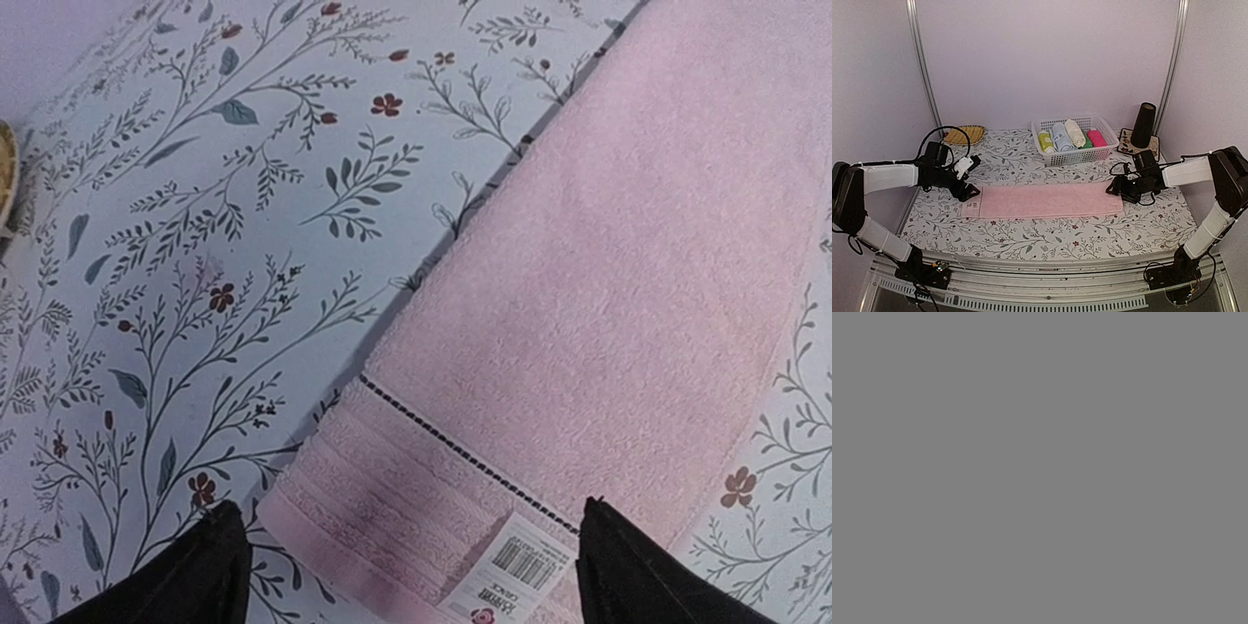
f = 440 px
How far left/right must the TCP travel to sit in line with the white label seen at (x=514, y=565)?
(A) right: 3.9 cm (B) left: 3.9 cm

A

how far in front of the tool tip is the white label seen at (x=514, y=565), along the approach

3.0 cm

